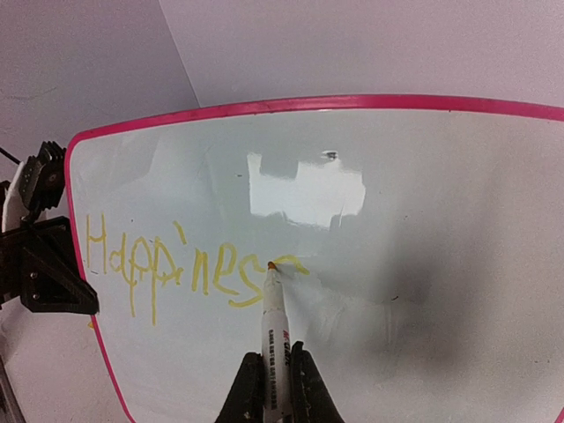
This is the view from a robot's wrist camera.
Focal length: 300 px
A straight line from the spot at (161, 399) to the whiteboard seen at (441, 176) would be twenty-four centimetres long.
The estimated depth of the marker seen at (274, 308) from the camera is eleven centimetres.
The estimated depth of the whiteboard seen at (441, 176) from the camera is eleven centimetres.
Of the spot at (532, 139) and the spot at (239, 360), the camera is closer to the spot at (532, 139).
